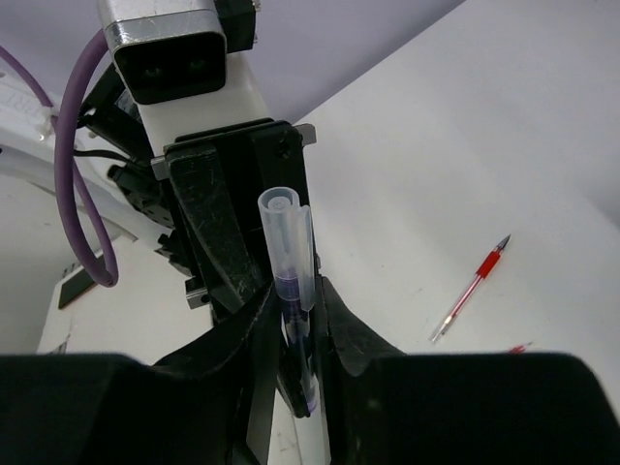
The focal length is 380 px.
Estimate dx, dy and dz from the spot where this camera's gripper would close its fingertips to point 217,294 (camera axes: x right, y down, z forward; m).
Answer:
(-0.041, 0.010, 0.039)

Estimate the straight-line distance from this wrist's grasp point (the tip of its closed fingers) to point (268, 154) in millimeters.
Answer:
60

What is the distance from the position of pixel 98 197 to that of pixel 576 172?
1.680ft

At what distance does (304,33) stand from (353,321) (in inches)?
25.32

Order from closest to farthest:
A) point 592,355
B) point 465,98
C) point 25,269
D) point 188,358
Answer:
point 188,358 → point 592,355 → point 465,98 → point 25,269

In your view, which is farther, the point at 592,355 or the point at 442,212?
the point at 442,212

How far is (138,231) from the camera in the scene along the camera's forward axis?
45.5cm

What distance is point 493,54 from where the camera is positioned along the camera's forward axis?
53.2 centimetres

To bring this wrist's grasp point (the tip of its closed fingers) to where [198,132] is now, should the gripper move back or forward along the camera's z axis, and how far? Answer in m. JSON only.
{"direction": "forward", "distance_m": 0.029}

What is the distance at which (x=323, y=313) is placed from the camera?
0.103m

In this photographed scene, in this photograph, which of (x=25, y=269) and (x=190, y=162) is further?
(x=25, y=269)

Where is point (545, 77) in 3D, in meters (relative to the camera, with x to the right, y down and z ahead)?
(0.289, -0.194, 0.467)

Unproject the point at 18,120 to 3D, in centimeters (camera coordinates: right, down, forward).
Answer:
(-23.5, -9.2, 30.3)

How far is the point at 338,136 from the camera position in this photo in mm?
627

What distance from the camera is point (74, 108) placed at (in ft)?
0.528

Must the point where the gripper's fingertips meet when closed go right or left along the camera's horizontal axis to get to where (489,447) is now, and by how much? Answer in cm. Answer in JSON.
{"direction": "right", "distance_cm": 1.9}

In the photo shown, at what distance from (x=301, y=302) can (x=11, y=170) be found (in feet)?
1.344

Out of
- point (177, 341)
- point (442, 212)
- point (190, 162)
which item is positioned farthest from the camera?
point (177, 341)

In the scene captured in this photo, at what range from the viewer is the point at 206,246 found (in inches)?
6.44

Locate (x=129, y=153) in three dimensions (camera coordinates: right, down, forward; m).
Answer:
(-0.115, -0.052, 0.240)

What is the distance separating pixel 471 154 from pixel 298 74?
35.8 centimetres

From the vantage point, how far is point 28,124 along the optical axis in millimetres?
305

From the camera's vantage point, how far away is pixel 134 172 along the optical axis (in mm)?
292

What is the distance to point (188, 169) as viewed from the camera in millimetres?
160

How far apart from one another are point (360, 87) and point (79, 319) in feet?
2.386

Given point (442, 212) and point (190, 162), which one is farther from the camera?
point (442, 212)

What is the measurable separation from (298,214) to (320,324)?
30 mm
